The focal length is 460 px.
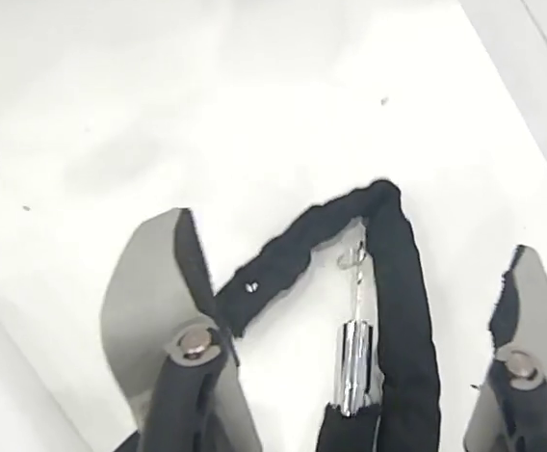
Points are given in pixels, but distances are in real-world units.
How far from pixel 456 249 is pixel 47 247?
0.25m

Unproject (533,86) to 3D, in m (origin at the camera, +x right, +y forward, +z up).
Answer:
(0.673, 1.120, 0.371)

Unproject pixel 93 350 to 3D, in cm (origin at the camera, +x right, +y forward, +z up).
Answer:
(-9.6, 26.2, -6.7)

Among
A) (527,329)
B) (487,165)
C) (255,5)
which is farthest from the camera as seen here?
(255,5)

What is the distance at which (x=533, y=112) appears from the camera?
3.560 feet

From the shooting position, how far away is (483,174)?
305 millimetres

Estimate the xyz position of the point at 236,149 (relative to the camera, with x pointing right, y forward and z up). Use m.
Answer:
(-0.024, 0.315, 0.050)

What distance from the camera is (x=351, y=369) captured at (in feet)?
0.79

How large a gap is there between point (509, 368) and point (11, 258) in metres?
0.28

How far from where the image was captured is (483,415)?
80 millimetres

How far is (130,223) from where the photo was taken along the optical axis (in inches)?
11.58

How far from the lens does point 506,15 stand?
1225 millimetres

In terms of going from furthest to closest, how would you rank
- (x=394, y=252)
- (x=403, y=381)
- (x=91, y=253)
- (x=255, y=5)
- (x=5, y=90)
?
(x=255, y=5) → (x=5, y=90) → (x=91, y=253) → (x=394, y=252) → (x=403, y=381)

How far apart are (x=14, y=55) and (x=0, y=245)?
0.14 metres

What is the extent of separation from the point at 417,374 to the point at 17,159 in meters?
0.27

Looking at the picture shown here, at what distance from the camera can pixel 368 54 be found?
13.75 inches

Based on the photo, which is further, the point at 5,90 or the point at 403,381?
the point at 5,90

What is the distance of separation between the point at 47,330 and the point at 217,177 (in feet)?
0.42

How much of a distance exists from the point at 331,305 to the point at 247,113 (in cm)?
14.5

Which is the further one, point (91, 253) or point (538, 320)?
point (91, 253)

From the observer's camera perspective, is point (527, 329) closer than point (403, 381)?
Yes

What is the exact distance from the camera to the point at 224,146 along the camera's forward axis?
0.32 metres

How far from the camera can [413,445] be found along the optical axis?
0.21 m
